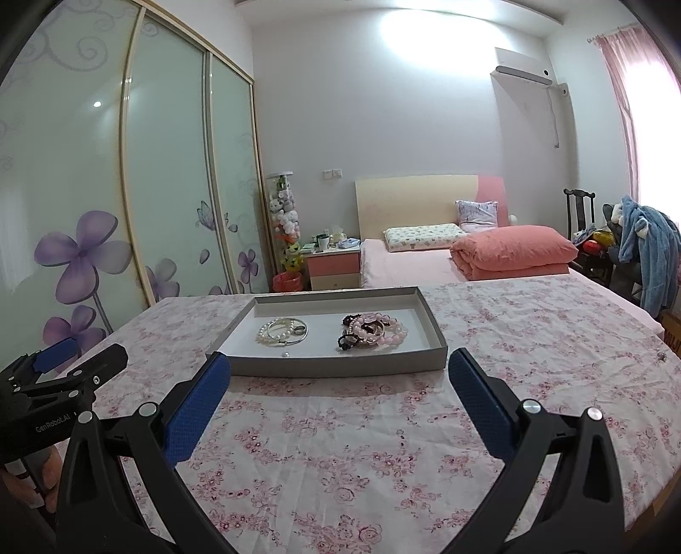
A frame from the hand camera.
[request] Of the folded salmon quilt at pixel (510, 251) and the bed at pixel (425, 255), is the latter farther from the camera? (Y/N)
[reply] Y
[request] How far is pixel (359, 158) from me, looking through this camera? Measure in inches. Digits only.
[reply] 88.0
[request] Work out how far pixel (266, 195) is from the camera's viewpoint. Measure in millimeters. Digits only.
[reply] 2383
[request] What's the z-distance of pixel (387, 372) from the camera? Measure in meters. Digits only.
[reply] 0.304
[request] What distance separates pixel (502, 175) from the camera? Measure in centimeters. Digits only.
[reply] 212.2
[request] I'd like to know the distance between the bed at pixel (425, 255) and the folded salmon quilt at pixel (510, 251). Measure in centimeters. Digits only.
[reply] 70.8
